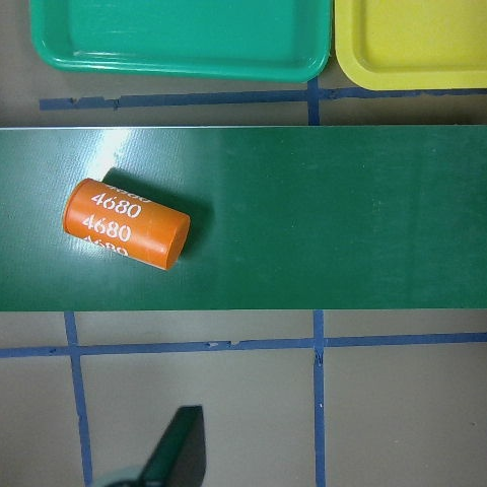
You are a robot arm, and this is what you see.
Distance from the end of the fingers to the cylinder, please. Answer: 258 millimeters
